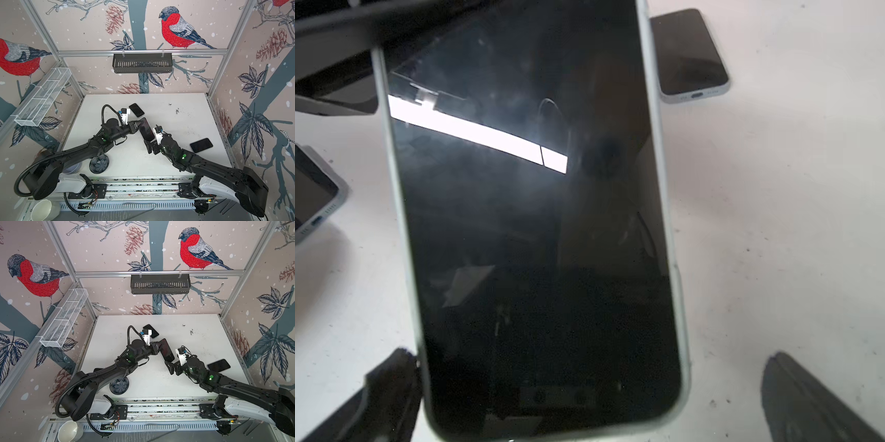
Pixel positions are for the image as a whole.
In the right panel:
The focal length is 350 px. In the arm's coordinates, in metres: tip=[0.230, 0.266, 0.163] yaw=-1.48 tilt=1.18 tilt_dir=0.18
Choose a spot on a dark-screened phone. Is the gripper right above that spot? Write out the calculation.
Dark-screened phone: at (533, 189)
Going straight down, the gripper lands at: (590, 370)
Offset right in the image ~ -0.009 m
Offset up in the image ~ 0.035 m
Image right, in the arm's axes = (cos(yaw), sin(yaw)) = (cos(-1.48), sin(-1.48)) = (0.091, -0.996)
Image up, in the arm's axes = (-sin(yaw), cos(yaw)) = (0.996, 0.091)
Move = offset right * image right + offset up * image up = -0.009 * (0.091, -0.996) + 0.035 * (0.996, 0.091) = (0.034, 0.012) m
Goal = tip + move = (0.230, 0.266) + (0.034, 0.012) = (0.264, 0.278) m
Distance to move = sqrt(0.034**2 + 0.012**2) = 0.036 m
Lined up (within 0.02 m)? 0.036 >= 0.02, so no
